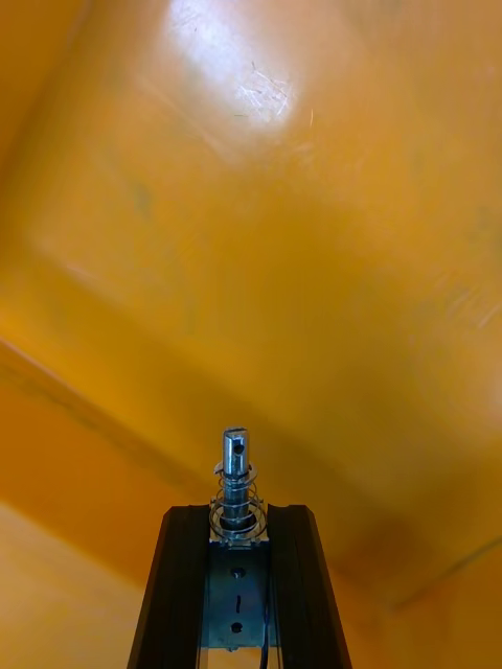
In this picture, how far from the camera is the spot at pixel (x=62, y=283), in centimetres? 18.4 centimetres
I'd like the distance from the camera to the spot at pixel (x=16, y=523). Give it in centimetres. 14.9 centimetres
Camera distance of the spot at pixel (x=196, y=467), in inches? 8.4 inches
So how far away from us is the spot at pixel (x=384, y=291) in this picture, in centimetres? 17.4 centimetres
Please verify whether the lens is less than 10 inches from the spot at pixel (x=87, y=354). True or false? true
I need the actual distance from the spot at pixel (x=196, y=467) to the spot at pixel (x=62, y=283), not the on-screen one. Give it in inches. 4.5 inches
